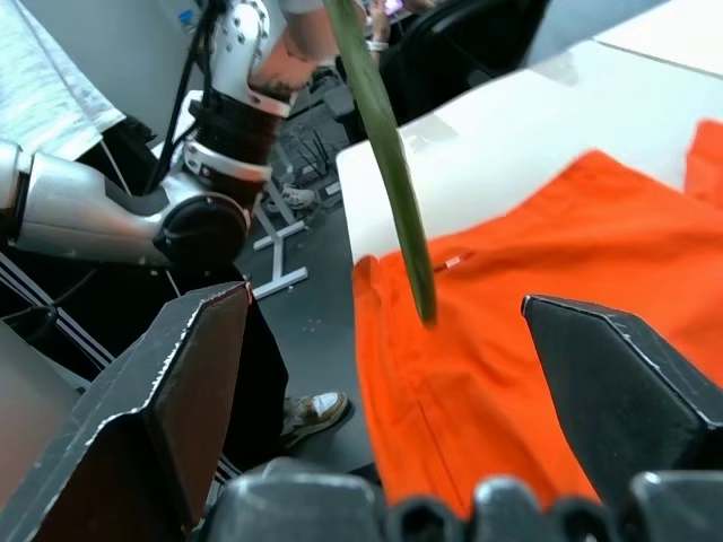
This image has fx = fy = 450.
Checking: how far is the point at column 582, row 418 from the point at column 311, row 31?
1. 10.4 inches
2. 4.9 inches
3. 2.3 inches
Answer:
1.
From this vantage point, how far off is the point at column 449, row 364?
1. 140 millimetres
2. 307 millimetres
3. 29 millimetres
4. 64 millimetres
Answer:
2.
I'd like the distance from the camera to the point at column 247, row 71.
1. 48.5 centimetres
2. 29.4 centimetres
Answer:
2.
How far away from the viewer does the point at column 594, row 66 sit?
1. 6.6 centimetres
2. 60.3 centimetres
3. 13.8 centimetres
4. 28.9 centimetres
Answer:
2.
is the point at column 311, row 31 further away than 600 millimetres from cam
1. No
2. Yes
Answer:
1.
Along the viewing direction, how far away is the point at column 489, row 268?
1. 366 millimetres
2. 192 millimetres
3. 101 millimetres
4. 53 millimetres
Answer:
1.
